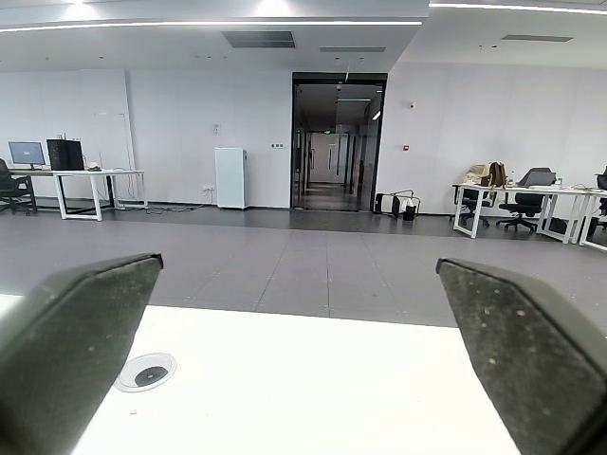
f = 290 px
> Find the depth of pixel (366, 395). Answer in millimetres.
279 millimetres
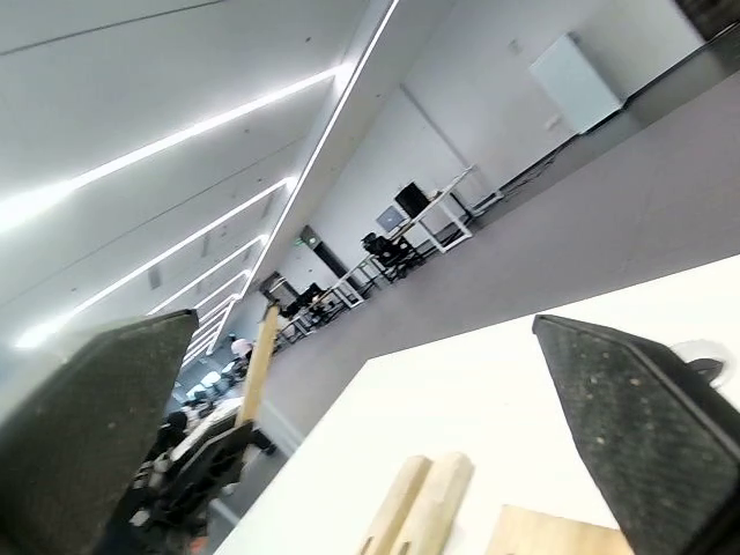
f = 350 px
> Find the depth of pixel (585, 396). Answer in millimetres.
74 millimetres
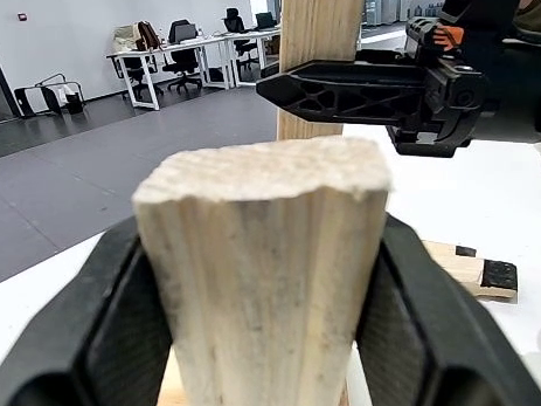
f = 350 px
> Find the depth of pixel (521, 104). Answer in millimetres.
165 millimetres
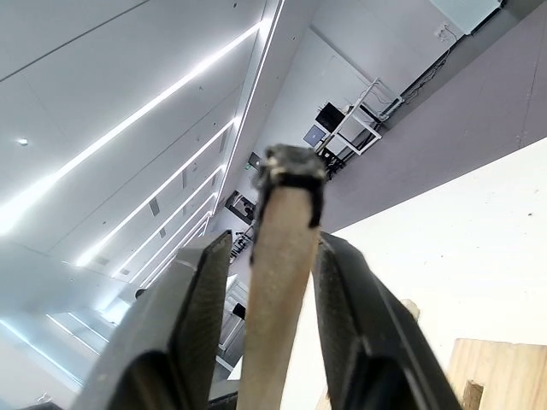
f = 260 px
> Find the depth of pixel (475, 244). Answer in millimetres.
284 millimetres
